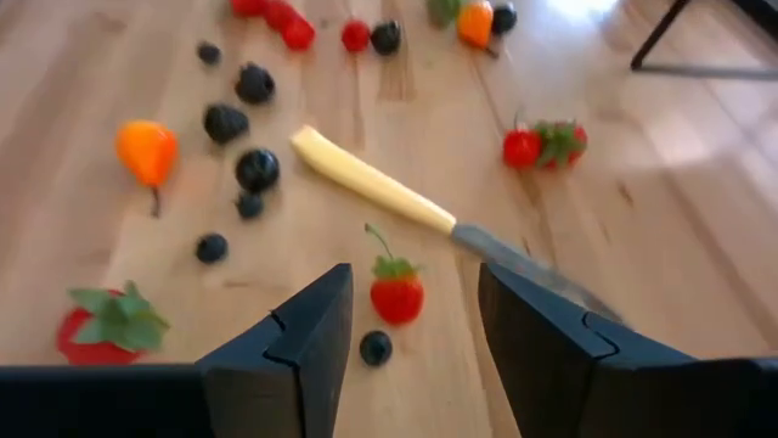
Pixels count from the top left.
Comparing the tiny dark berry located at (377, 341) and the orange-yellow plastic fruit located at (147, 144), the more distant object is the orange-yellow plastic fruit.
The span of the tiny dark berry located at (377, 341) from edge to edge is 1.4 centimeters.
